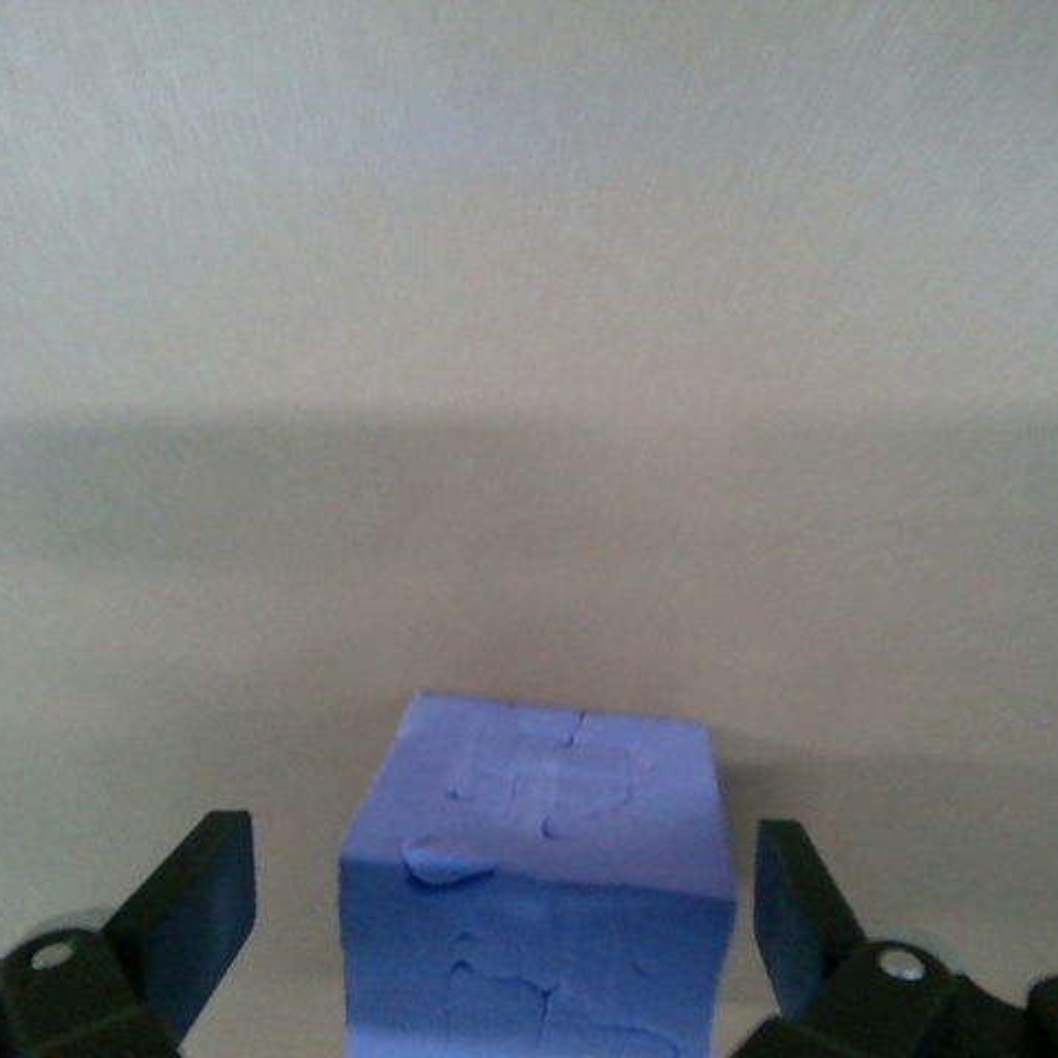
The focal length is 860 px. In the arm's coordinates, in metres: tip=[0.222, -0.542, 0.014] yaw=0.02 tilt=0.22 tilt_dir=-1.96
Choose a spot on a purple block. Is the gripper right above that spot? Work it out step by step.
Purple block: at (536, 880)
Going straight down, the gripper lands at: (506, 861)
Error right in the picture ≈ 0.010 m
Error up in the picture ≈ 0.022 m (measured in the arm's xy plane; from this camera angle, the point appears below the landing spot)
Picture right, in the arm's axes = (cos(yaw), sin(yaw)) = (cos(0.02), sin(0.02)) = (1.000, 0.020)
Picture up, in the arm's axes = (-sin(yaw), cos(yaw)) = (-0.020, 1.000)
Move = error right × picture right + error up × picture up = 0.010 × (1.000, 0.020) + 0.022 × (-0.020, 1.000) = (0.010, 0.022) m
New position = tip + move = (0.222, -0.542) + (0.010, 0.022) = (0.232, -0.520) m
Distance to move = √(0.010² + 0.022²) = 0.024 m
Lined up (within 0.02 m)? 0.024 ≥ 0.02, so no
